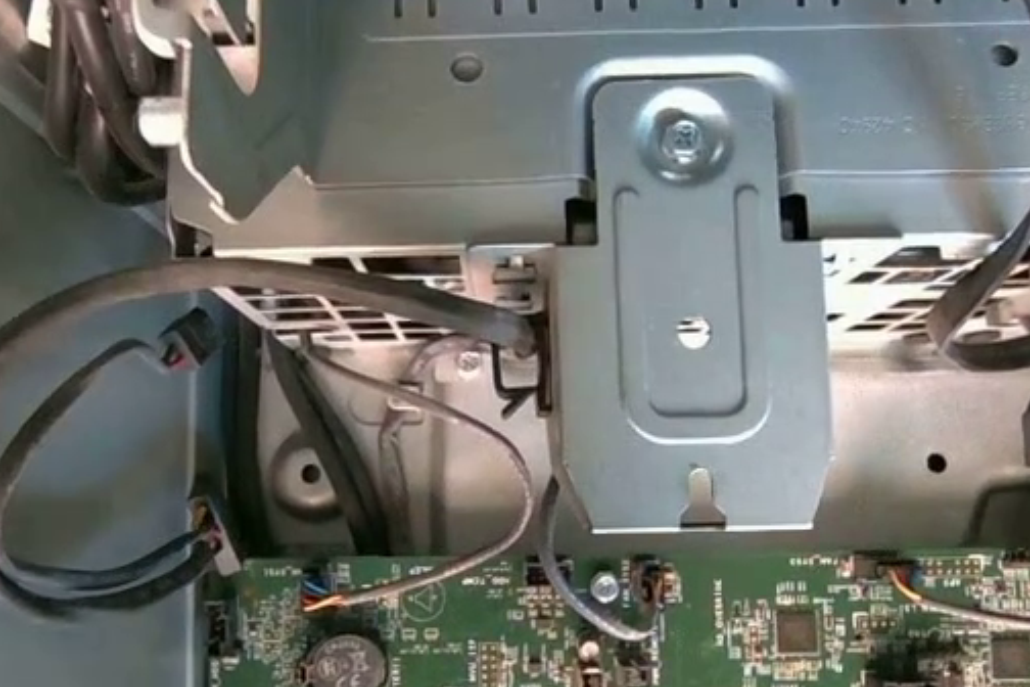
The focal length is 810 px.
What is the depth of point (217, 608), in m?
0.22
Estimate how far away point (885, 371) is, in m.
0.24
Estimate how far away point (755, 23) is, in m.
0.15
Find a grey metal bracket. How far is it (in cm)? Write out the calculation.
Location: (687, 319)
Edge pixels: (685, 81), (693, 525)
Apparent span = √((693 − 685)² + (525 − 81)²) = 444 px
Physical span ≈ 8.2 cm
Depth = focal length × physical span ÷ apparent span = 810 × 8.2 ÷ 444 = 15.0 cm
